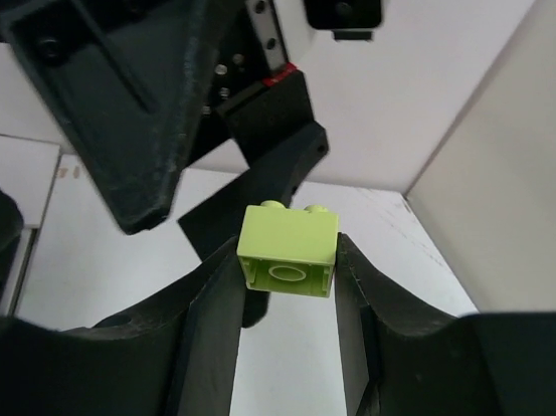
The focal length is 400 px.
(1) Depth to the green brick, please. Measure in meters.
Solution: About 0.127 meters.
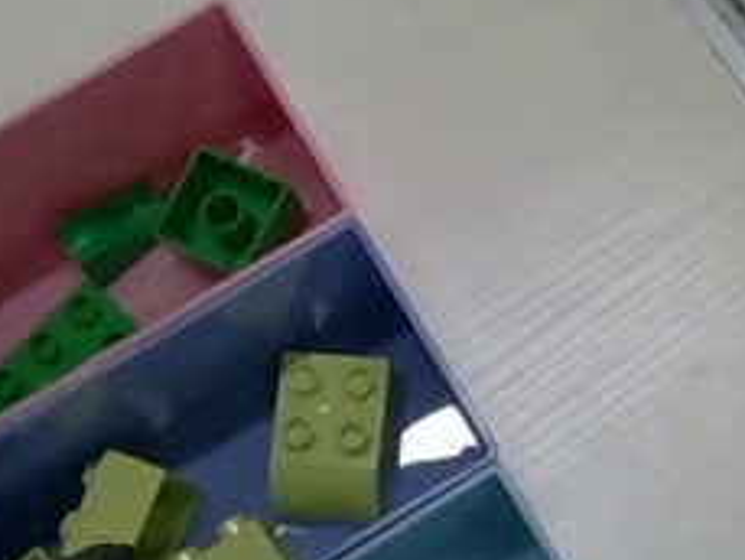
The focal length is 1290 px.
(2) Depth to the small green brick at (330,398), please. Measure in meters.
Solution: About 0.371 meters.
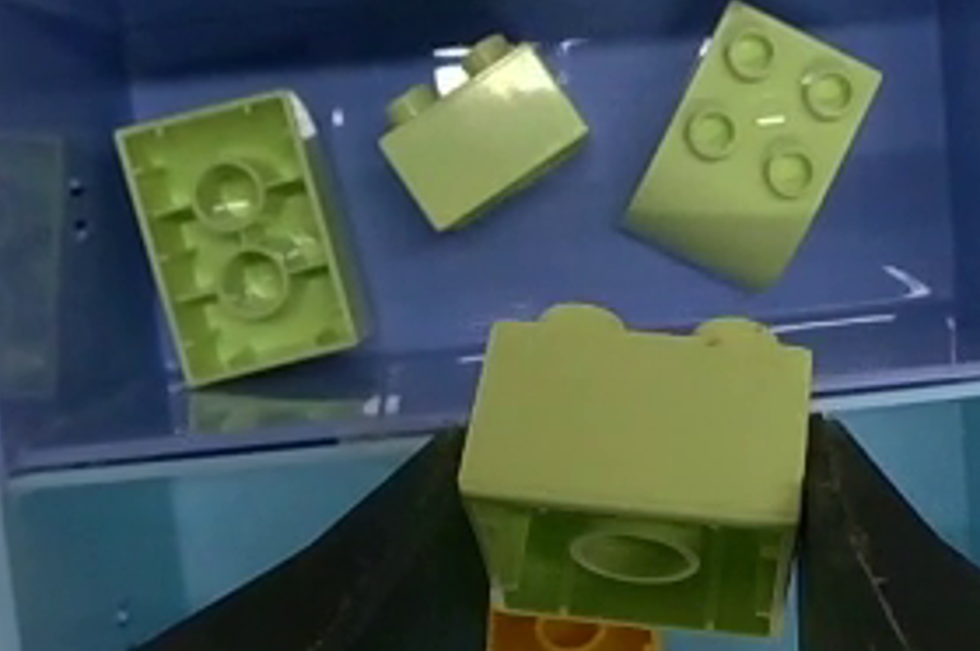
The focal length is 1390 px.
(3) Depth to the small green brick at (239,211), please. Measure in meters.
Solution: About 0.251 meters.
